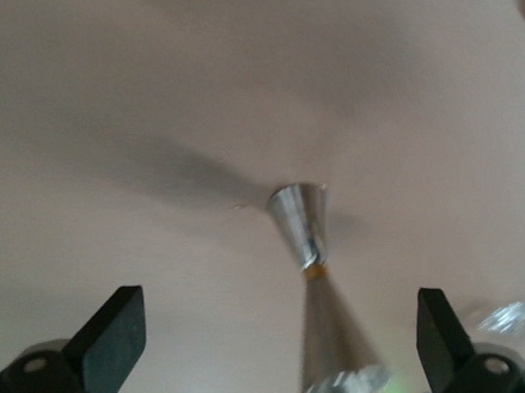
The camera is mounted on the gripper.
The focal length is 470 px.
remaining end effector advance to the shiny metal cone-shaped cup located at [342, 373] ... 4.6 centimeters
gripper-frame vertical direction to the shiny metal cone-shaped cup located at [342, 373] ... down
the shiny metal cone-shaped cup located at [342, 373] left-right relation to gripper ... right
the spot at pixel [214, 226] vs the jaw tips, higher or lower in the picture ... higher
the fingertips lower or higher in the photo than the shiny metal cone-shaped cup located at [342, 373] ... higher
